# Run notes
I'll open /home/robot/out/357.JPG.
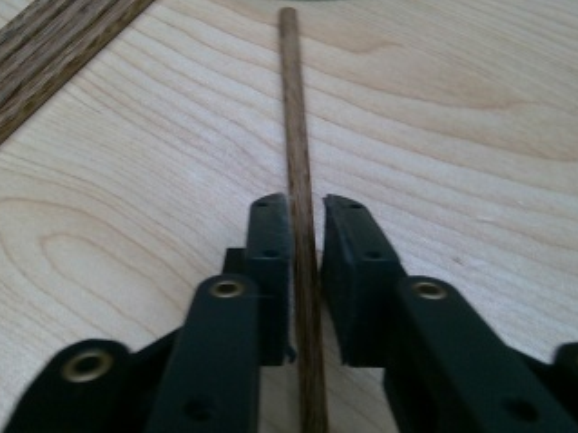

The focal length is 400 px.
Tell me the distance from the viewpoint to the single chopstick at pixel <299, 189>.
Depth: 11.8 cm.
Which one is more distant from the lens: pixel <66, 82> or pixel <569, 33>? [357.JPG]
It's pixel <569, 33>.
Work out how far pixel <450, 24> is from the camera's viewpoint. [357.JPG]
Looks like 16.0 cm.
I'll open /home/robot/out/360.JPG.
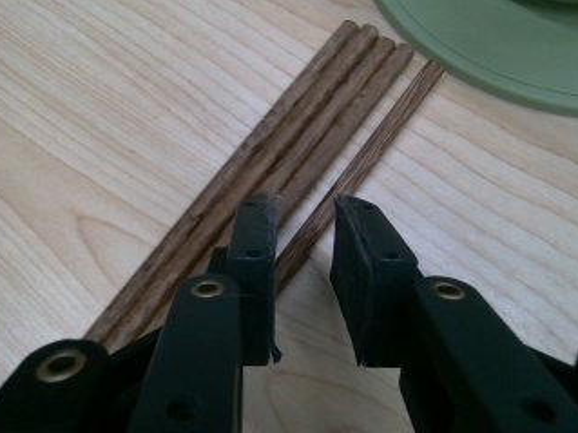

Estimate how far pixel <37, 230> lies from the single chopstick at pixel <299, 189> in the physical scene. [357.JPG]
~8.0 cm
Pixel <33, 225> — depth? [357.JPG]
Roughly 11.6 cm.
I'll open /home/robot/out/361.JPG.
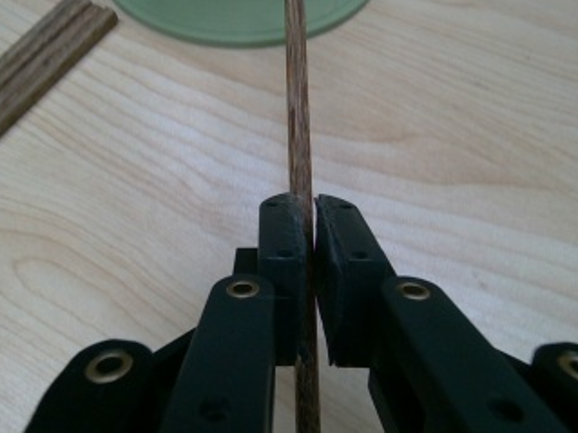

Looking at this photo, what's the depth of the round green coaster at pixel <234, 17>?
Close to 19.4 cm.
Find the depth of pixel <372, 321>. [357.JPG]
Roughly 7.8 cm.
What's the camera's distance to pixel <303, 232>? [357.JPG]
Estimated at 10.0 cm.
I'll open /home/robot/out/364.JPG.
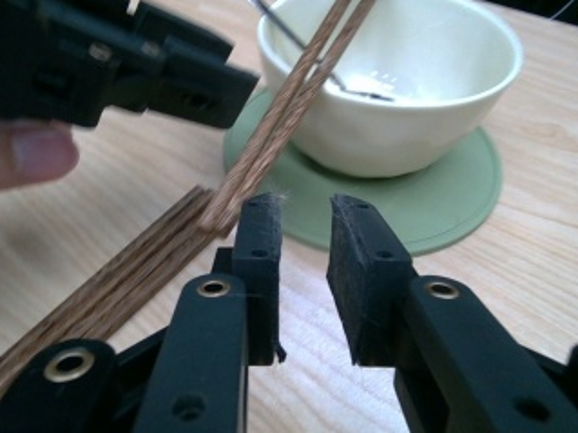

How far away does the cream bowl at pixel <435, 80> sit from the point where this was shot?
Close to 23.3 cm.
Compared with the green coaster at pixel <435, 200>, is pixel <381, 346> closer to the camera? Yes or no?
yes
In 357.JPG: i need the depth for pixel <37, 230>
11.6 cm, roughly.
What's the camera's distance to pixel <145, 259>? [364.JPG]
Roughly 17.9 cm.
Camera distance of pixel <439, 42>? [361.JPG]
About 20.2 cm.
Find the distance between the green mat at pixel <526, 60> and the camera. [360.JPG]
Looks like 14.5 cm.
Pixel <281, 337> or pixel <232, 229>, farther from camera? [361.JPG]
The more distant is pixel <232, 229>.
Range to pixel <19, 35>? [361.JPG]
18.4 cm or so.
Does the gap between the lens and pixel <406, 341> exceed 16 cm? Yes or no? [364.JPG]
no
